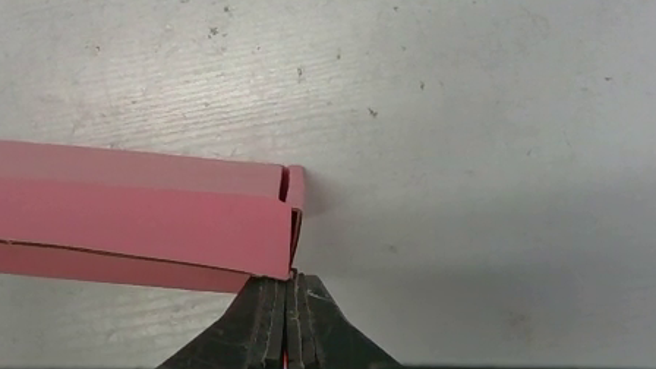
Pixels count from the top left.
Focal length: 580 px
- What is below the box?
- A pale grey, speckled surface is below the box.
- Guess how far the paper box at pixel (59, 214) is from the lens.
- Looks like 0.144 m.
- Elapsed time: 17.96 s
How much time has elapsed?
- The elapsed time is 17.96 s.
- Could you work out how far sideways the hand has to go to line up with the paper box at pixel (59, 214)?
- My estimate is 0.054 m to the left.
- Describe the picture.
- A wrist camera view shows a dark gripper at the end of a pinkish-red cardboard box, above a pale, speckled surface.
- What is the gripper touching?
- The end of a pinkish-red box
